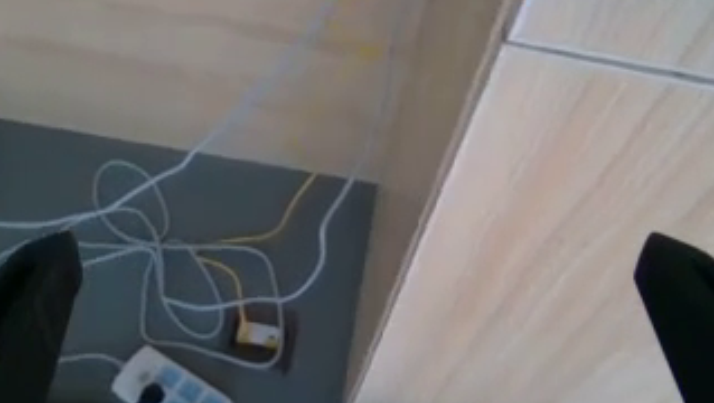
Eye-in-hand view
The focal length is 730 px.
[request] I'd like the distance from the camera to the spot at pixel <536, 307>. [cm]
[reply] about 66.8 cm
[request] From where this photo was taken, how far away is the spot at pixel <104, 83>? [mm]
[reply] about 1161 mm
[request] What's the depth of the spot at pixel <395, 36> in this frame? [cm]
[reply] about 102.7 cm
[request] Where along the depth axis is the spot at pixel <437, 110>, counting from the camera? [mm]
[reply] about 616 mm
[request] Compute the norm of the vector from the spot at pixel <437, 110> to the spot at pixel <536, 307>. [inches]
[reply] about 7.9 in
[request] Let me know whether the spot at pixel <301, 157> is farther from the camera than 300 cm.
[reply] no
